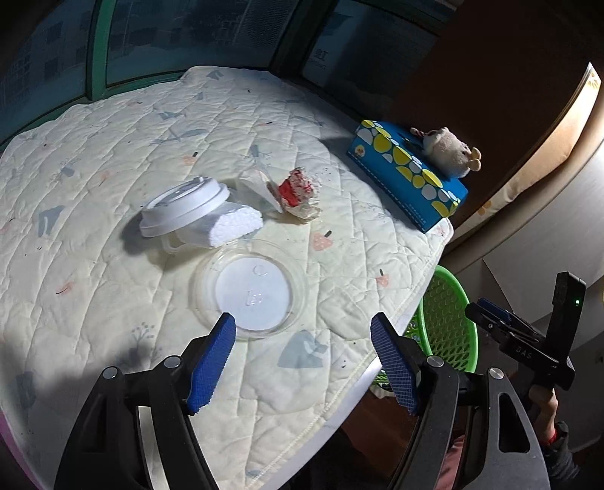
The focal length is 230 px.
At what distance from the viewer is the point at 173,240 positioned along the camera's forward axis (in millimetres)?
178

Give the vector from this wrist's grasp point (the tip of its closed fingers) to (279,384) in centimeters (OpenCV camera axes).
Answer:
(-1.9, 7.4, 4.5)

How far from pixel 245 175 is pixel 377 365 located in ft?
0.839

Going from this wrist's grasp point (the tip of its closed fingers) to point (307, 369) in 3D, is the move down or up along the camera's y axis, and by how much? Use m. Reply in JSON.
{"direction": "down", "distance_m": 0.067}

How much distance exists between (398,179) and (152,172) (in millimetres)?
382

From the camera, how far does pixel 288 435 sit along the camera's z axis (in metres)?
0.153

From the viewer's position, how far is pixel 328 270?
0.262 metres

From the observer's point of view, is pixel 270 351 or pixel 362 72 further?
pixel 362 72

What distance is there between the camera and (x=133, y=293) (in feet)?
0.553

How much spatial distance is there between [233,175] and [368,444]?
3.269 feet

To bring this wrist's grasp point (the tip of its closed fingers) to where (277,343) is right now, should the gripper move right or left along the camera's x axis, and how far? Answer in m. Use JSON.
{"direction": "left", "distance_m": 0.021}

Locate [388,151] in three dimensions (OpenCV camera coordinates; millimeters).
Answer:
(150, -181, 352)

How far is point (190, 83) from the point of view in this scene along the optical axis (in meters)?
0.409

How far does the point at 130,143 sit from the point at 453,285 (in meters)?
0.711

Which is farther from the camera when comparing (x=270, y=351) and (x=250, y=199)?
(x=250, y=199)

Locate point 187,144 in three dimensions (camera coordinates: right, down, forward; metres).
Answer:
(-0.172, -0.170, 0.292)

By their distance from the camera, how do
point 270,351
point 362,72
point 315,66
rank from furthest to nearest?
point 315,66 > point 362,72 > point 270,351

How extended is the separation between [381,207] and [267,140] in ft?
0.739

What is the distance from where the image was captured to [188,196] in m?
0.168

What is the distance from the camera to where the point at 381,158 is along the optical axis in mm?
372

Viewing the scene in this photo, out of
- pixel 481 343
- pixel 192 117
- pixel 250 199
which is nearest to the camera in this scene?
pixel 250 199

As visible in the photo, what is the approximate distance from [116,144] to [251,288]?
1.032 ft

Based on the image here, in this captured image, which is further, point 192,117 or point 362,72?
point 362,72

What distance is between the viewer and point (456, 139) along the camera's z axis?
1.022 ft

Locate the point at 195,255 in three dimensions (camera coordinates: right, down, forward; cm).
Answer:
(-10.4, -0.1, 21.2)

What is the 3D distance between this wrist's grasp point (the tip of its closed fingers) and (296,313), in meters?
0.092

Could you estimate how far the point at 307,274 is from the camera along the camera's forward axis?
0.249 metres
